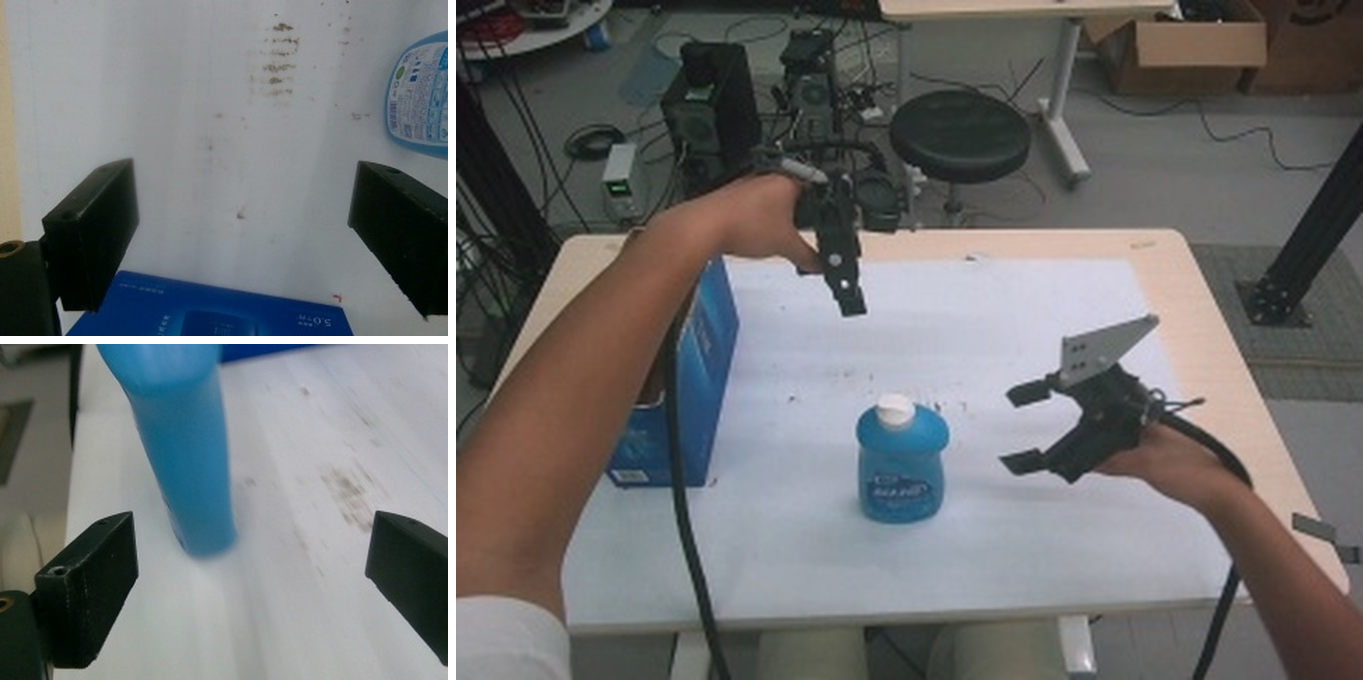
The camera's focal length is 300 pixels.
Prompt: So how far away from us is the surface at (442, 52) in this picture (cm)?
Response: About 20.0 cm.

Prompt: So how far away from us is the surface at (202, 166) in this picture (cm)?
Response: About 30.0 cm.

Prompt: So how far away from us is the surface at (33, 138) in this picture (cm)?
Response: About 31.0 cm.

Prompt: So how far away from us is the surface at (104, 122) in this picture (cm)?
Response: About 29.9 cm.

